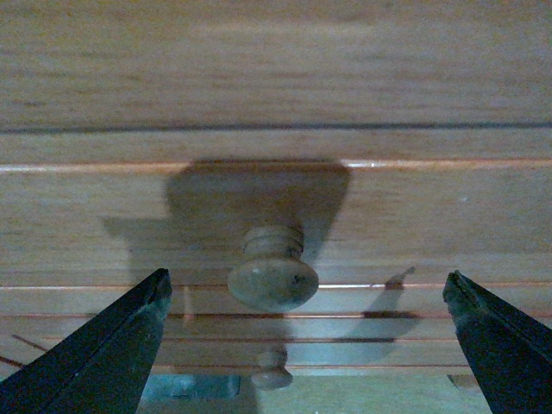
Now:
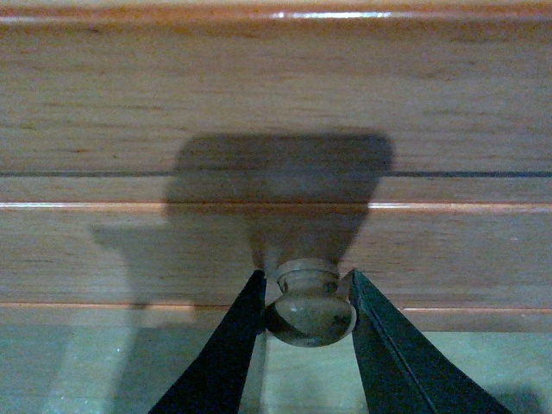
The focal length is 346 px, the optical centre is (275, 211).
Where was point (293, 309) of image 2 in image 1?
moved
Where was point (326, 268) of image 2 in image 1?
moved
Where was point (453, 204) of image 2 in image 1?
moved
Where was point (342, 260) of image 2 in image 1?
moved
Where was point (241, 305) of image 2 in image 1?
on the gripper
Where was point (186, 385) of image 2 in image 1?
on the gripper
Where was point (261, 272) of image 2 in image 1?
on the gripper
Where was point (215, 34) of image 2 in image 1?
out of view
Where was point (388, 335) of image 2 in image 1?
on the gripper
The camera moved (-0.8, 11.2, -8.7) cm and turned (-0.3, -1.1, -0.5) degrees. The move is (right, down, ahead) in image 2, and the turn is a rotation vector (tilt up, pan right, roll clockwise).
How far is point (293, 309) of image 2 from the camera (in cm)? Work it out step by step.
In image 1: it moved, so can't triangulate
Depth ~ 8.4 cm
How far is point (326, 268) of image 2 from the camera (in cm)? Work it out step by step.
In image 1: it moved, so can't triangulate
Depth ~ 9.0 cm
